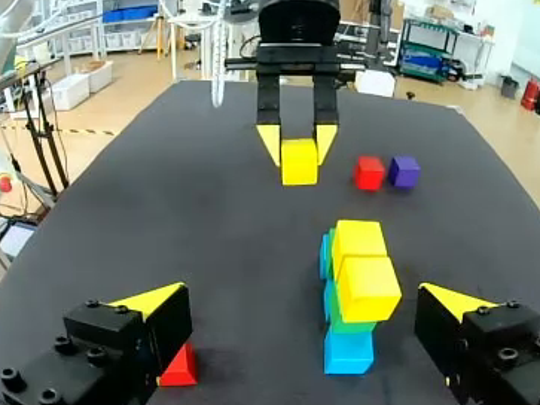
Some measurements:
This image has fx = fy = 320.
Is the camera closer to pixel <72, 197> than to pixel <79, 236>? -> No
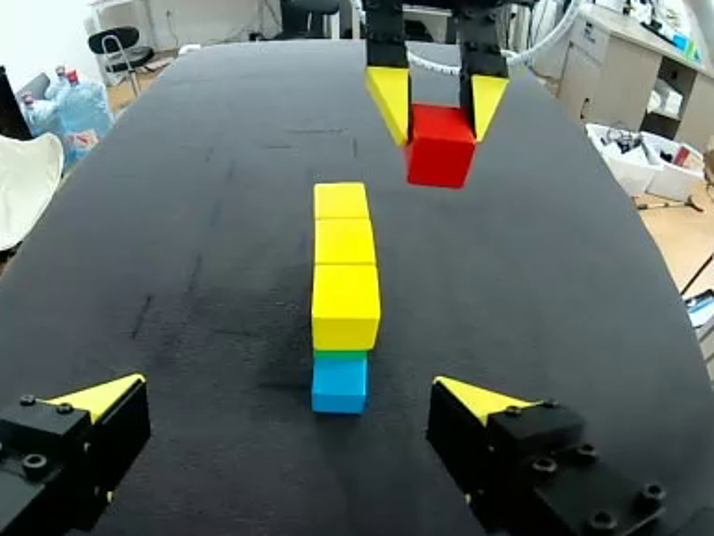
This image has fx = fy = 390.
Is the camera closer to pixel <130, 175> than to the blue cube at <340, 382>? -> No
